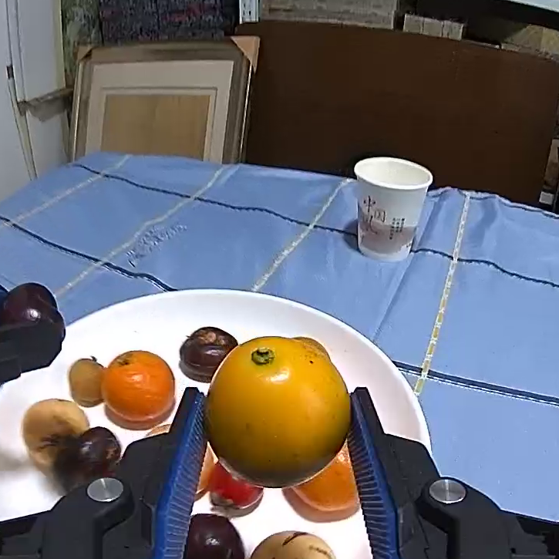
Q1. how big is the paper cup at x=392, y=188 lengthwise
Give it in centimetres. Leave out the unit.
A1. 10.3

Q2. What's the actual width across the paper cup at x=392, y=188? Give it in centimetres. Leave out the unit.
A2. 5.9

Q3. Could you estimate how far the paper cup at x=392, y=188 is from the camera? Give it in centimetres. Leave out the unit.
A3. 40.0

